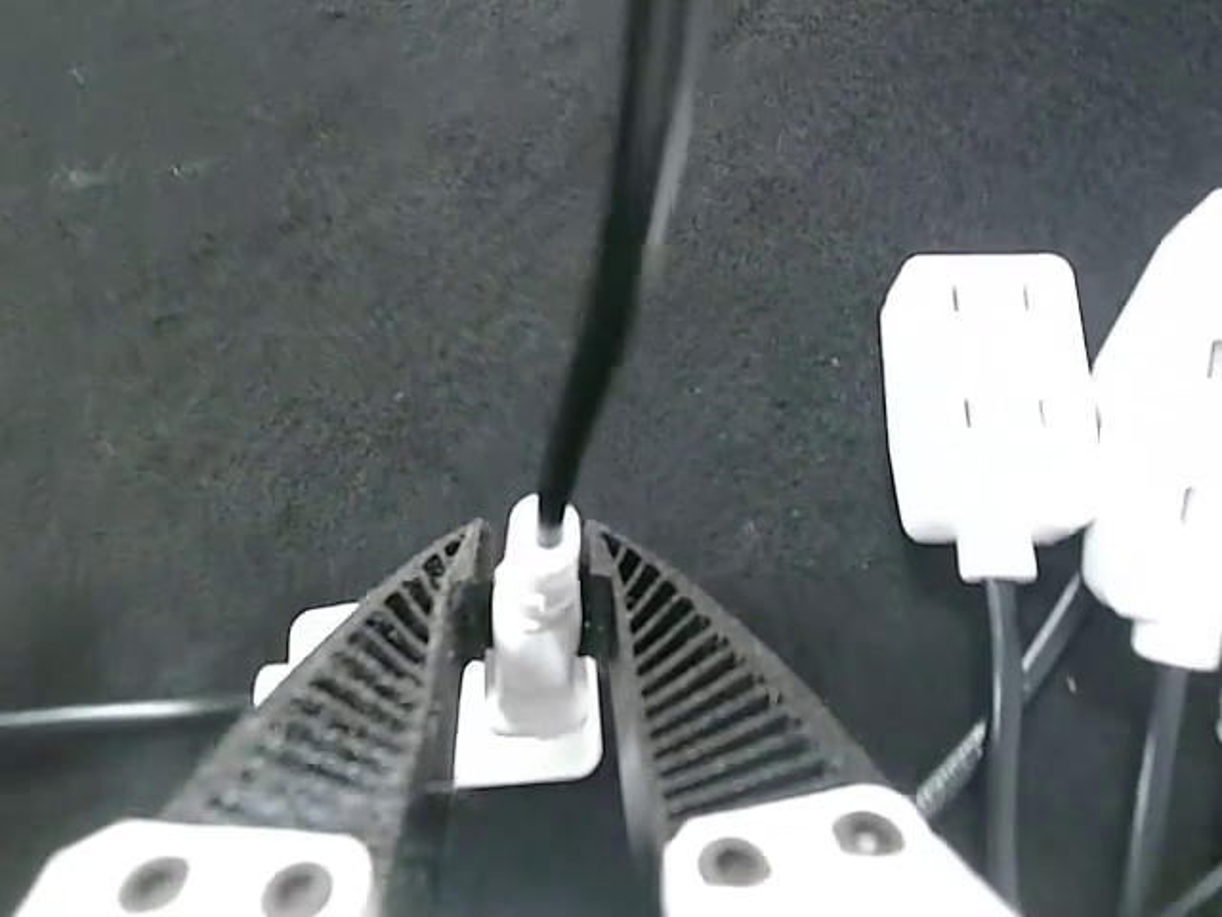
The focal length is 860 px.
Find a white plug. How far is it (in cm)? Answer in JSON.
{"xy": [986, 371], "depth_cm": 14.6}
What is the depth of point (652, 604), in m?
0.115
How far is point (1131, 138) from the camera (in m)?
0.175
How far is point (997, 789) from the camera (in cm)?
14.0
